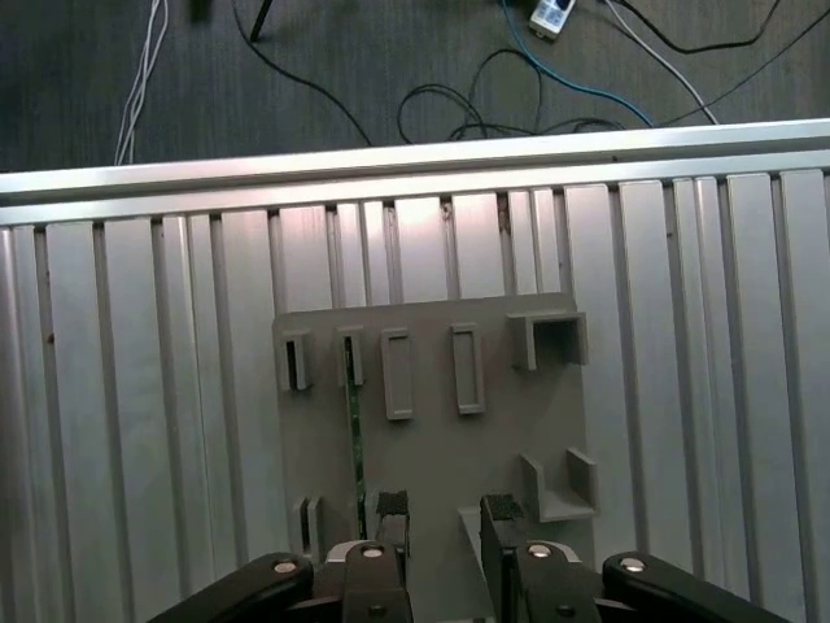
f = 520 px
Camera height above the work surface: 355 millimetres
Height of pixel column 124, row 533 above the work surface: 0 millimetres
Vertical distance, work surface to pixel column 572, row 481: 16 millimetres
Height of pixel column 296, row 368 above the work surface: 21 millimetres
